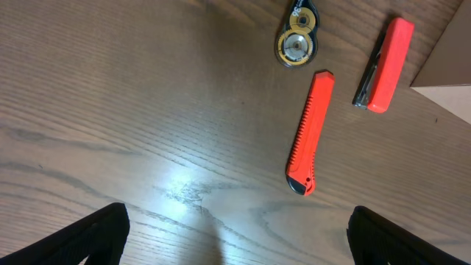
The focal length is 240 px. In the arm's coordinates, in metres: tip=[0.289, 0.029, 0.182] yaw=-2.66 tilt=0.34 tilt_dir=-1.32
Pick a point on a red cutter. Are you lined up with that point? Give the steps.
Red cutter: at (299, 170)
Going straight down, the gripper lands at: (222, 140)
Gap right in the image: about 0.090 m
Gap up in the image: about -0.033 m
Image right, in the arm's axes = (cos(yaw), sin(yaw)) = (cos(-2.66), sin(-2.66)) = (-0.886, -0.463)
Image up, in the arm's axes = (-sin(yaw), cos(yaw)) = (0.463, -0.886)
Move = gap right * image right + gap up * image up = 0.090 * (-0.886, -0.463) + (-0.033) * (0.463, -0.886) = (-0.095, -0.012) m
New position = tip + move = (0.289, 0.029) + (-0.095, -0.012) = (0.194, 0.017) m
Distance to move = sqrt((-0.095)^2 + (-0.012)^2) = 0.096 m
Lined up (within 0.02 m)? 0.096 >= 0.02, so no
